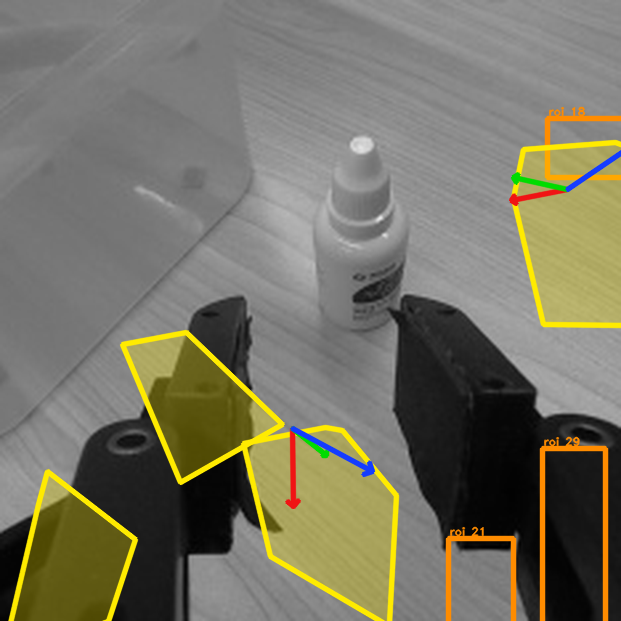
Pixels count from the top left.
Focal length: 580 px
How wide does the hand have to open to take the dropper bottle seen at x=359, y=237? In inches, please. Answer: about 1.1 inches
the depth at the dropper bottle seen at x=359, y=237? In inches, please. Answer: about 6.8 inches
